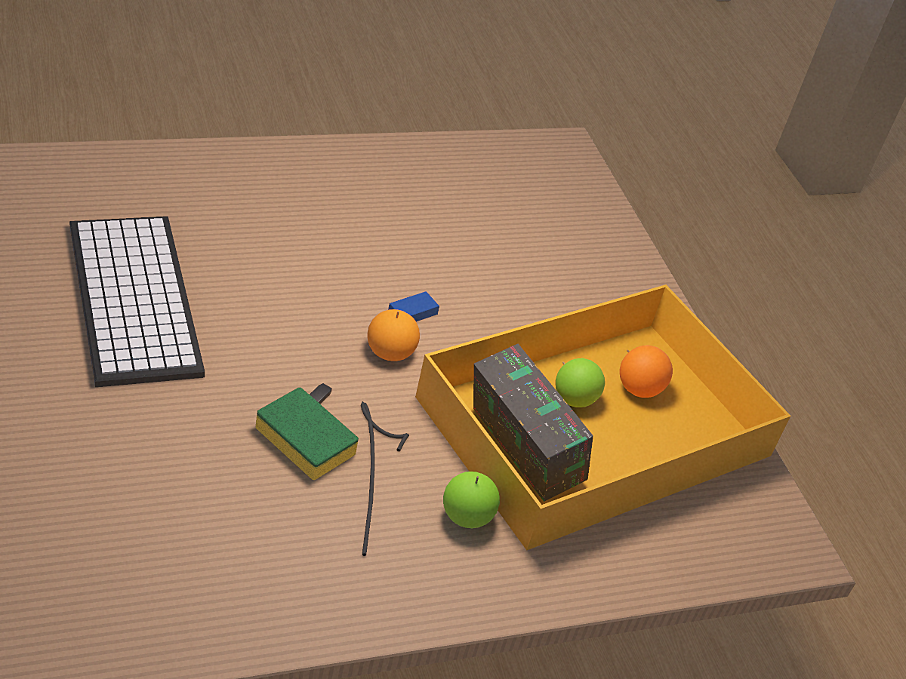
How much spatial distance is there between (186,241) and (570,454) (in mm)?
627

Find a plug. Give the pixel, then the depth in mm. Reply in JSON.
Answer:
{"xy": [321, 392], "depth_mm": 1656}

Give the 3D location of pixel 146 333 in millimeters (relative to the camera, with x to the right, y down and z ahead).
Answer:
(-377, -7, 1665)

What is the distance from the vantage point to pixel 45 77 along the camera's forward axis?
310.5 centimetres

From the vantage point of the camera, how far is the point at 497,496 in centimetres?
153.1

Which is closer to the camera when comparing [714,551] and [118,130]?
[714,551]

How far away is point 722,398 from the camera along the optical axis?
5.807 ft

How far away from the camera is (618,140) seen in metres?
3.325

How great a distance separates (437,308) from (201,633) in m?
0.585

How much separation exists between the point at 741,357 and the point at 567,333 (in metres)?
1.140

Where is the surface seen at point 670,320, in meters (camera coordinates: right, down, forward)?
(0.293, -0.026, 1.825)

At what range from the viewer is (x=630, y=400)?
5.737 feet

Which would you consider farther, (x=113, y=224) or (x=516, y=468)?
(x=113, y=224)

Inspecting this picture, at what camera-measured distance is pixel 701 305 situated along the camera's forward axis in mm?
2912

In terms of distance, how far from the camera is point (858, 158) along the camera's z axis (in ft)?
10.654

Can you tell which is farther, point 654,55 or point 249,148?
point 654,55

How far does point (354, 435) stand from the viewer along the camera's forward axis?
158.5 centimetres

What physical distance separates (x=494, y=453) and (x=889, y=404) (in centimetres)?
149.7
